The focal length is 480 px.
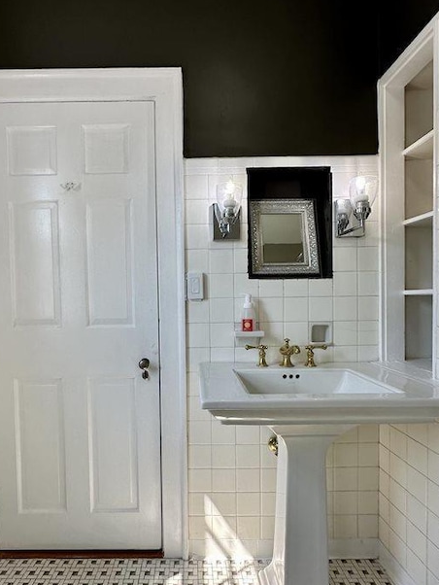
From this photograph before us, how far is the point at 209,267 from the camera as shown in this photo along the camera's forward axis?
7.14ft

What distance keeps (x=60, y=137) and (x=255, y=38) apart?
0.99m

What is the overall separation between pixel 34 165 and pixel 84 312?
0.71 meters

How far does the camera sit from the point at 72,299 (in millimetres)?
2149

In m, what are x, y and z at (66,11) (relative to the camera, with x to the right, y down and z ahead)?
(-0.69, -1.26, 2.15)

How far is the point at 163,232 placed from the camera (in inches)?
85.0

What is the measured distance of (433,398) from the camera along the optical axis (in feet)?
5.00

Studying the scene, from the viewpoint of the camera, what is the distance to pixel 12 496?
214cm

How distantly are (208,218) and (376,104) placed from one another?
0.93 metres

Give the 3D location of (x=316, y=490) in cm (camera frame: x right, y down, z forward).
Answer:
(35, 71, 171)

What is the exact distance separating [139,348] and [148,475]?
591 mm

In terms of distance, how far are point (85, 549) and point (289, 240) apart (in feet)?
5.69

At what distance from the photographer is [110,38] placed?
2161mm

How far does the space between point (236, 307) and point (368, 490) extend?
3.45ft

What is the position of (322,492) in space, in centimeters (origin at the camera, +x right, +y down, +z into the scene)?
(37, 72, 171)

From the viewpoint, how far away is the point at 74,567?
2.05 m

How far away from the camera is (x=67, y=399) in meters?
2.15

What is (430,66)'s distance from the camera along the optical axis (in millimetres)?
2128
